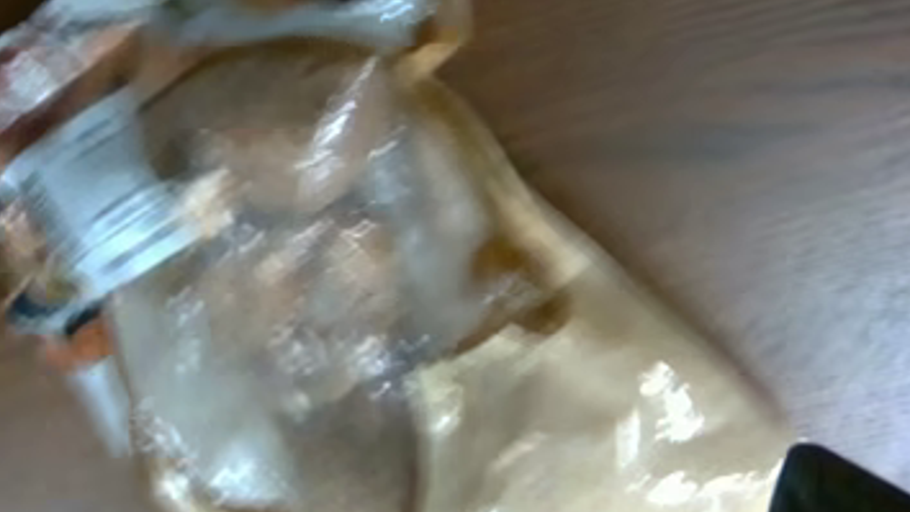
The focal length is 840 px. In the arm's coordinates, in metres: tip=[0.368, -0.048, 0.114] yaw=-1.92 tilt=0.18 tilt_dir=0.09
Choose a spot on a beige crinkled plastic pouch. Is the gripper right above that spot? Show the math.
Beige crinkled plastic pouch: pixel (430, 423)
Where the gripper would land: (402, 230)
Gap right in the image ≈ 0.007 m
Gap up in the image ≈ -0.044 m
Image right, in the arm's axes = (cos(yaw), sin(yaw)) = (cos(-1.92), sin(-1.92)) = (-0.342, -0.940)
Image up, in the arm's axes = (-sin(yaw), cos(yaw)) = (0.940, -0.342)
Move = gap right × image right + gap up × image up = 0.007 × (-0.342, -0.940) + (-0.044) × (0.940, -0.342) = (-0.044, 0.008) m
Goal = tip + move = (0.368, -0.048) + (-0.044, 0.008) = (0.324, -0.040) m
Length of the move = √((-0.044)² + 0.008²) = 0.045 m
Lined up (within 0.02 m)? 0.045 ≥ 0.02, so no
